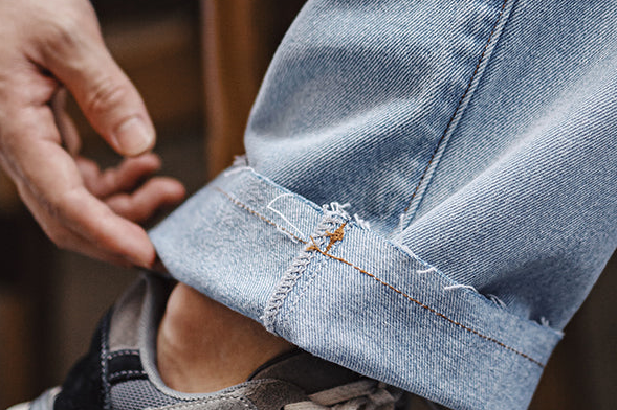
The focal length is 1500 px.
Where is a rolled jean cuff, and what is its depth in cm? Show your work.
Location: (355, 295)
Edges: (176, 210), (534, 386)
Apparent span = sqrt((534 - 176)^2 + (386 - 210)^2) = 399 px
Actual span: about 17.1 cm
Depth = focal length * actual span / apparent span = 1500 * 17.1 / 399 = 64.3 cm
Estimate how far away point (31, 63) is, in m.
0.758
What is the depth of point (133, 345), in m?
0.716
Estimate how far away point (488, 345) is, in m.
0.649
